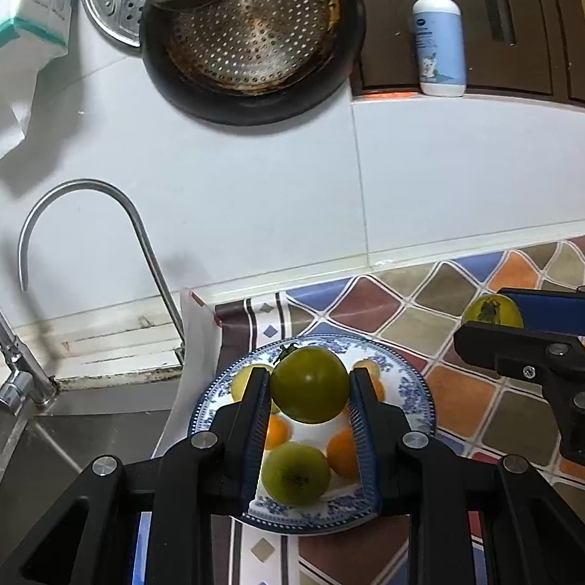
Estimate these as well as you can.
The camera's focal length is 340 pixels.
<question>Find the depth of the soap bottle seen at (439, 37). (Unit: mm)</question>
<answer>284 mm.</answer>
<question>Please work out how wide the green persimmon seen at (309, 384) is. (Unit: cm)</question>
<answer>2.7 cm.</answer>
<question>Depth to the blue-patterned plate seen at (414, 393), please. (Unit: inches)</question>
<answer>11.0 in.</answer>
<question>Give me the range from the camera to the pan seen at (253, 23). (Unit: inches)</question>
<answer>8.9 in.</answer>
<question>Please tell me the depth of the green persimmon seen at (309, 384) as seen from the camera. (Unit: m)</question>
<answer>0.111 m.</answer>
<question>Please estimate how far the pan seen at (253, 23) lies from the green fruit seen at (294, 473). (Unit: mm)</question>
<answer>362 mm.</answer>
